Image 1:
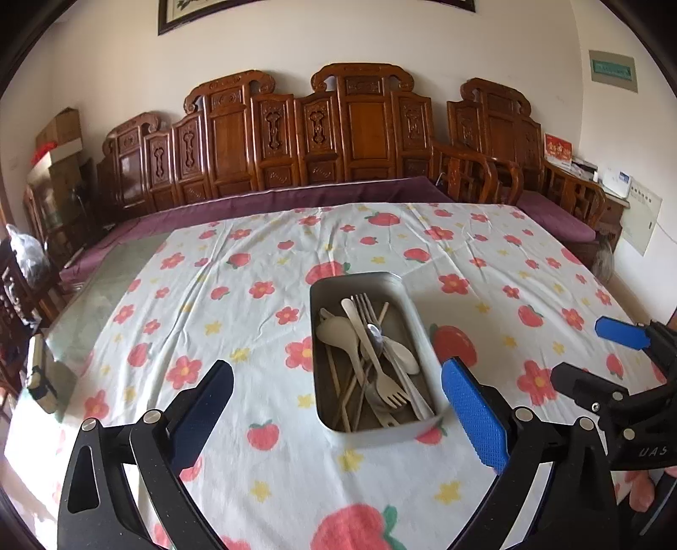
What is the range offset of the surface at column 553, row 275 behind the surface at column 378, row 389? Looks like 0.144 meters.
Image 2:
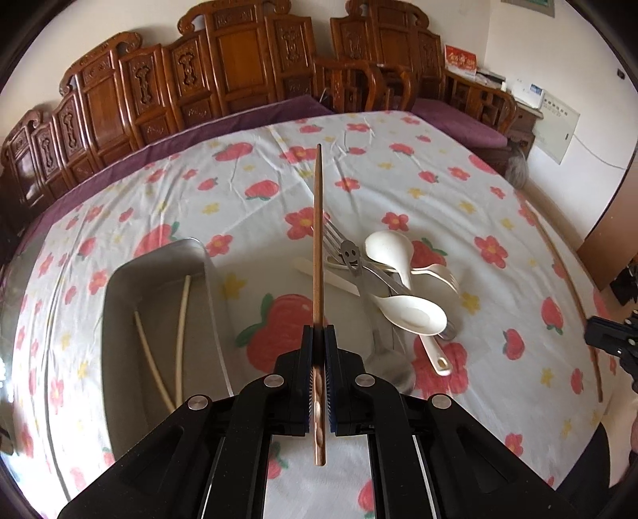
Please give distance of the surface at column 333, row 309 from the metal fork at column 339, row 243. Roughly 0.081 meters in a straight line.
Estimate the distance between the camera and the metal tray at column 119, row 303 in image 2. Somewhere near 0.193 meters.
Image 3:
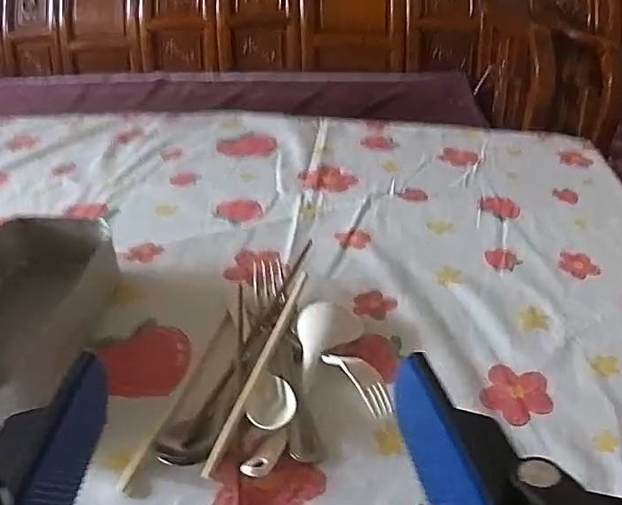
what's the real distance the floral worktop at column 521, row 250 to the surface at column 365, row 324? Straight line: 0.191 meters.
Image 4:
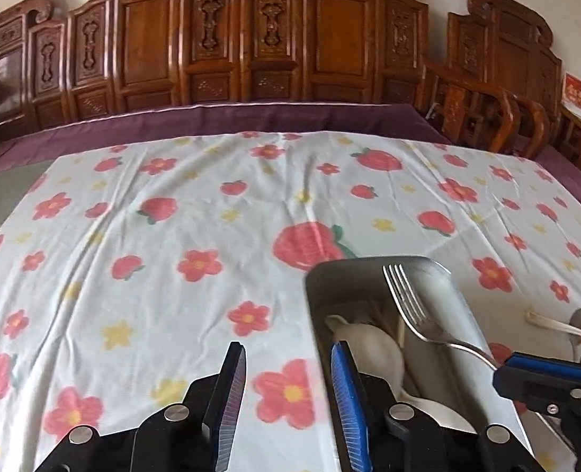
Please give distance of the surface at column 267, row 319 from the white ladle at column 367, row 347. Best guess: 0.091 meters.
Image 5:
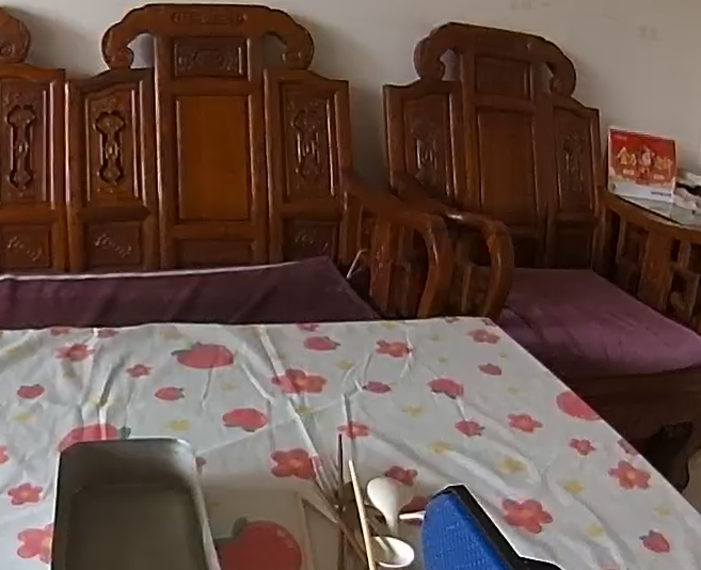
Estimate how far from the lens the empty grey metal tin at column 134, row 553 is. 0.494 meters or so.
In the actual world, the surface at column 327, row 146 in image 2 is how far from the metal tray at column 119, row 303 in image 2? Looks like 0.412 meters.
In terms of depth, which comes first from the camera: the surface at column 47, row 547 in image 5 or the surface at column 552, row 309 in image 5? That's the surface at column 47, row 547 in image 5.
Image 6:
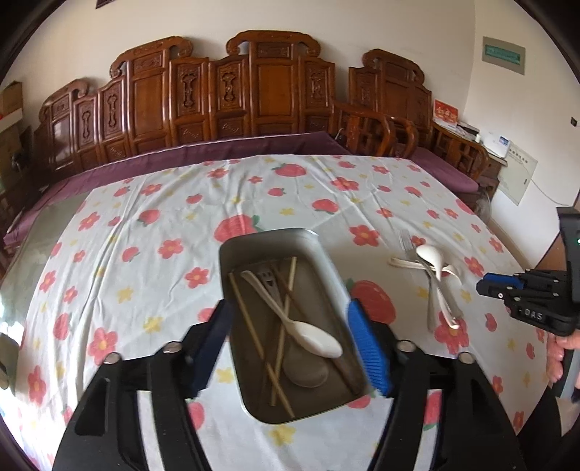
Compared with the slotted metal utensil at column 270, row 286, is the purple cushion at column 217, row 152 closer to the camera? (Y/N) N
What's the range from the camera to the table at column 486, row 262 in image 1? Its depth is about 0.450 meters.
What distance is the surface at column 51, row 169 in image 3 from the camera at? Depth: 0.652 meters.
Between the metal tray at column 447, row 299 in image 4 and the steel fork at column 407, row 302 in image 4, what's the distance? Just about 0.035 meters.
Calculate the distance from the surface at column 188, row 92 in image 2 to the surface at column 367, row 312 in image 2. 1.181 meters
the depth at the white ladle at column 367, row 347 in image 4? It's 0.210 meters away.
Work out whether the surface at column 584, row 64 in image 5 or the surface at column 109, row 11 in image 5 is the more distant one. I'd go with the surface at column 584, row 64 in image 5.
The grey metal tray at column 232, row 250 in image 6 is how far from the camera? Somewhere near 0.268 meters.
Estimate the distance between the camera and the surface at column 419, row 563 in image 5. Around 0.538 meters.
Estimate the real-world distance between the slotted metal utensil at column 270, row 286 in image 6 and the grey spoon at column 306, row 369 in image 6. About 0.114 meters.
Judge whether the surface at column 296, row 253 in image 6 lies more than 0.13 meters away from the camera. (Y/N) Y
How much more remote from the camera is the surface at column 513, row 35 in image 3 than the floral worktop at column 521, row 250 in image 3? About 0.412 meters.
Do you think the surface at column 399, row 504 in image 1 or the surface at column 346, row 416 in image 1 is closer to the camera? That would be the surface at column 399, row 504 in image 1.
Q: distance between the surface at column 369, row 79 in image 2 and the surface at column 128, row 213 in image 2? About 0.702 meters, straight-line.
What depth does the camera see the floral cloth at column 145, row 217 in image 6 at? Looks like 0.371 meters.
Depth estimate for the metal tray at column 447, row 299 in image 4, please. About 0.239 meters.
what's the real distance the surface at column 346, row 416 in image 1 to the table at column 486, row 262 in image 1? 0.394 meters
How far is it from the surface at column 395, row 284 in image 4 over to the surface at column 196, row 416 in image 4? ~0.214 meters
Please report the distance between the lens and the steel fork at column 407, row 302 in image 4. 0.257 meters from the camera.
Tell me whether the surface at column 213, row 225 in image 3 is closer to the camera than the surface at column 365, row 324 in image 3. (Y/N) N
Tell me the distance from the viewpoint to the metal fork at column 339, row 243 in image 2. It's 0.272 meters away.
